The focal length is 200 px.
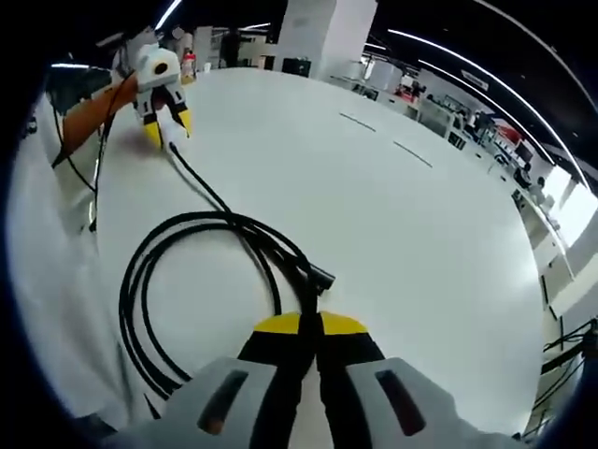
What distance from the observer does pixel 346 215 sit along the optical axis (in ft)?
0.68

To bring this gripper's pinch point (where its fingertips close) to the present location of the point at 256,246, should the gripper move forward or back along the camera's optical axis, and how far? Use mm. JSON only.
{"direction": "forward", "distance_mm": 26}

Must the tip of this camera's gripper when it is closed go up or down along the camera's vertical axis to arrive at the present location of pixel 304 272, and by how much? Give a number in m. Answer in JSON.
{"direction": "up", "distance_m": 0.020}

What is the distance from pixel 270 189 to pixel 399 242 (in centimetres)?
15.1

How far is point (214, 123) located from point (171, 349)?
0.38 metres

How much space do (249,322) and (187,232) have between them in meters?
0.09

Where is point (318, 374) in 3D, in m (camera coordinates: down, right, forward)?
(0.097, 0.005, 0.104)

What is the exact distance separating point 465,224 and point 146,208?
453mm

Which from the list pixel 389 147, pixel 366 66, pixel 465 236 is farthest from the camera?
pixel 366 66

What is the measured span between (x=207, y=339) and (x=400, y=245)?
0.20 m

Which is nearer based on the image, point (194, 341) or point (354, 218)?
point (194, 341)

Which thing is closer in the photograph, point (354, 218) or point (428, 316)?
point (428, 316)

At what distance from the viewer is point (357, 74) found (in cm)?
213.8

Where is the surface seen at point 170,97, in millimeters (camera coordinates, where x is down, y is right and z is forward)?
(-219, -236, 213)

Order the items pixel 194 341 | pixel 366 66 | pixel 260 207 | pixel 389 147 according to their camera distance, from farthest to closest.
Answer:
pixel 366 66 > pixel 389 147 > pixel 260 207 > pixel 194 341

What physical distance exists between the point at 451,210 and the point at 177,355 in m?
0.40

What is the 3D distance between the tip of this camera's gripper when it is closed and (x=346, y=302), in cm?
2.1

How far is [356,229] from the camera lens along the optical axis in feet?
0.64

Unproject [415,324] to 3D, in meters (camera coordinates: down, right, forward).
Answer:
(0.082, 0.090, 0.137)

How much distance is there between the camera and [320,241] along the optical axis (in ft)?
0.58

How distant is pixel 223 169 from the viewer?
220 mm

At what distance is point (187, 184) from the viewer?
0.626 ft

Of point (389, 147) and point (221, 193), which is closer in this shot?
point (221, 193)

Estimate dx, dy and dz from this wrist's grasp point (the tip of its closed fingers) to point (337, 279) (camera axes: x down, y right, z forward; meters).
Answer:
(-0.014, 0.011, 0.027)

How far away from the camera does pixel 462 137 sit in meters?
1.53

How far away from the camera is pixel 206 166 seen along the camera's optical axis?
0.22m

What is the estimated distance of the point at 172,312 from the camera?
106 mm
